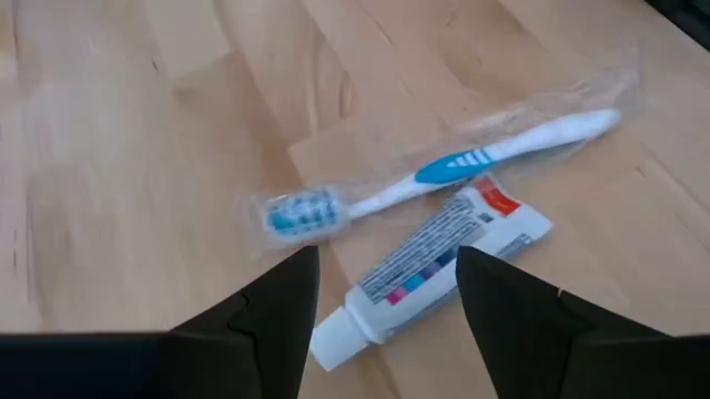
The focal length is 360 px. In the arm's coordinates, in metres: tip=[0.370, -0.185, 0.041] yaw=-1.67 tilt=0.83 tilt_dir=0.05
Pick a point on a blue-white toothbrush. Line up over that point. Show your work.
Blue-white toothbrush: at (444, 172)
Going straight down, the gripper lands at: (397, 284)
Offset right in the picture: about 0.022 m
Offset up in the picture: about 0.049 m
Picture right, in the arm's axes = (cos(yaw), sin(yaw)) = (cos(-1.67), sin(-1.67)) = (-0.099, -0.995)
Picture up, in the arm's axes = (-sin(yaw), cos(yaw)) = (0.995, -0.099)
Move = offset right * picture right + offset up * picture up = 0.022 * (-0.099, -0.995) + 0.049 * (0.995, -0.099) = (0.047, -0.027) m
Target = tip + move = (0.370, -0.185) + (0.047, -0.027) = (0.417, -0.212) m
Distance to move = sqrt(0.047^2 + (-0.027)^2) = 0.054 m
Lined up already (within 0.02 m)? 0.054 >= 0.02, so no
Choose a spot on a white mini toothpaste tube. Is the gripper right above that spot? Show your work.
White mini toothpaste tube: at (435, 269)
Going straight down, the gripper lands at: (397, 284)
Offset right in the picture: about 0.015 m
Offset up in the picture: about 0.005 m
Picture right, in the arm's axes = (cos(yaw), sin(yaw)) = (cos(-1.67), sin(-1.67)) = (-0.099, -0.995)
Picture up, in the arm's axes = (-sin(yaw), cos(yaw)) = (0.995, -0.099)
Move = offset right * picture right + offset up * picture up = 0.015 * (-0.099, -0.995) + 0.005 * (0.995, -0.099) = (0.003, -0.015) m
Target = tip + move = (0.370, -0.185) + (0.003, -0.015) = (0.373, -0.200) m
Distance to move = sqrt(0.003^2 + (-0.015)^2) = 0.015 m
Lined up (within 0.02 m)? 0.015 < 0.02, so yes
